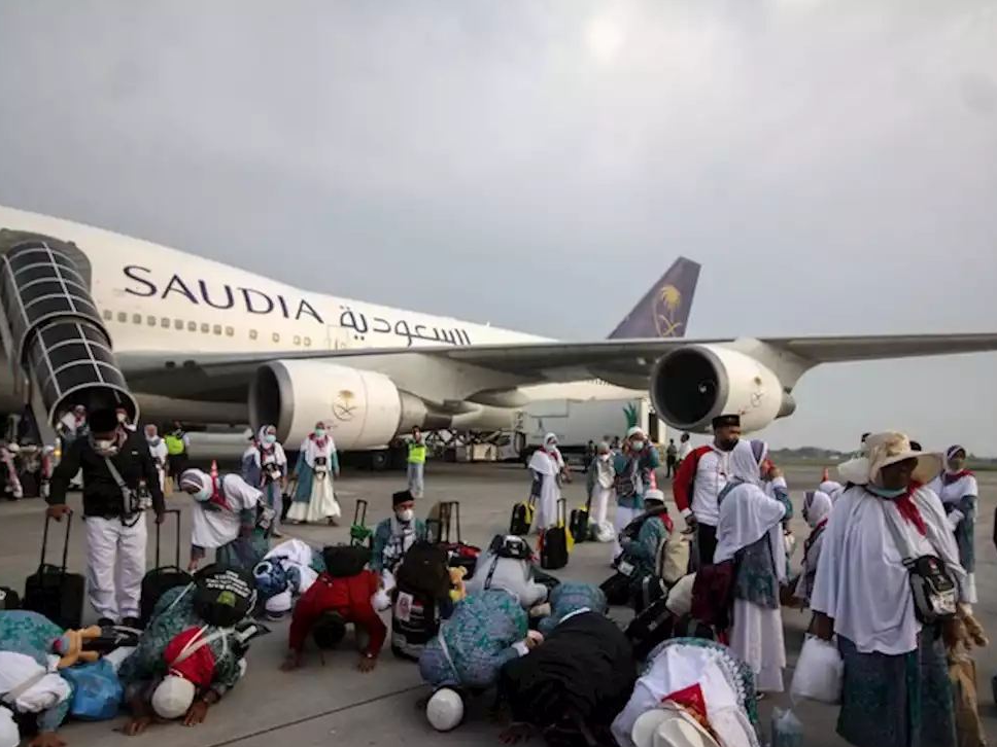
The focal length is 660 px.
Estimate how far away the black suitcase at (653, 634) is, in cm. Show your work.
Opposite edges: (632, 655), (676, 616)
Actual span ≈ 32.1 cm
Span in the image = √((676 − 632)² + (655 − 616)²) = 59 px
Distance = focal length × actual span / span in the image = 660 × 32.1 / 59 = 359.1 cm
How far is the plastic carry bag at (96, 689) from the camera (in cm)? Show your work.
Opposite edges: (101, 657), (100, 721)
Actual span ≈ 28.2 cm
Span in the image = √((101 − 100)² + (721 − 657)²) = 64 px
Distance = focal length × actual span / span in the image = 660 × 28.2 / 64 = 290.8 cm
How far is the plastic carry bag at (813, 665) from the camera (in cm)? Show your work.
Opposite edges: (816, 636), (816, 701)
Actual span ≈ 26.8 cm
Span in the image = 701 − 636 = 65 px
Distance = focal length × actual span / span in the image = 660 × 26.8 / 65 = 272.1 cm
